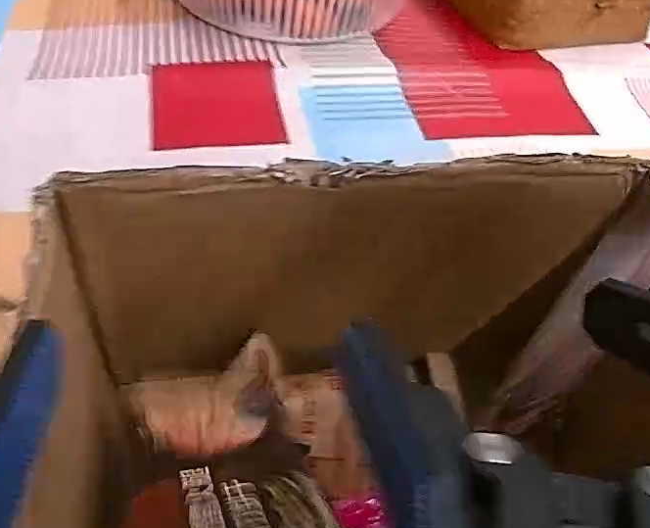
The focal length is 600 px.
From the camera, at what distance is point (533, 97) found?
0.497 m

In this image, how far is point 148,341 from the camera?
0.251m

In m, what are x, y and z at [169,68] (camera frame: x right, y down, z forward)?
(-0.121, -0.155, 0.449)

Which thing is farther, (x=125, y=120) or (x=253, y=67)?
(x=253, y=67)

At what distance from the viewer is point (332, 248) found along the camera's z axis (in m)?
0.218

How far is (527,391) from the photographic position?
28.1cm

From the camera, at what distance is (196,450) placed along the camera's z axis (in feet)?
0.813

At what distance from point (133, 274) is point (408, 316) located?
0.124 m

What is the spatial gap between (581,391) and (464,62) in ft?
1.118

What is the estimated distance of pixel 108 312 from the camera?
23.0cm

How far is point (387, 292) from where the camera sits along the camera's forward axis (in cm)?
24.9

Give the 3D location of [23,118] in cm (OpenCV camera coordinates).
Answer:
(-21.8, -10.4, 38.9)

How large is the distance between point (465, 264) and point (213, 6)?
348 millimetres

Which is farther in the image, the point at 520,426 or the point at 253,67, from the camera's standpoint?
the point at 253,67

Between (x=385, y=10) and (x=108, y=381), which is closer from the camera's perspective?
(x=108, y=381)

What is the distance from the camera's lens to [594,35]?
1.851 ft

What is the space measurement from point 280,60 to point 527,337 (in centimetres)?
30.2
